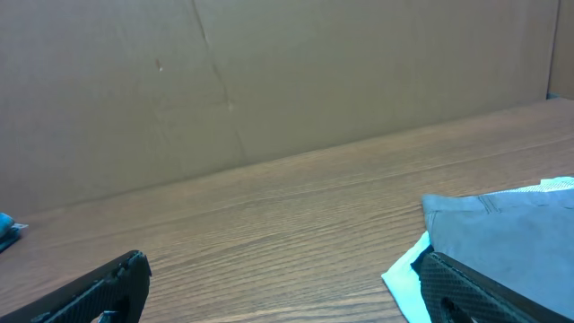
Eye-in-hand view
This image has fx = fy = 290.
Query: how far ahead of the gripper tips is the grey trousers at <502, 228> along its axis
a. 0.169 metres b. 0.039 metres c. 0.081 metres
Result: a.
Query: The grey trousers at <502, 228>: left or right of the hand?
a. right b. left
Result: a.
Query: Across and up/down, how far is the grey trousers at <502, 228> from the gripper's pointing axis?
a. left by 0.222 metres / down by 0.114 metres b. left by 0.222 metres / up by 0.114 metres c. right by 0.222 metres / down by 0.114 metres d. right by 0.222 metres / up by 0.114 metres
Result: c.
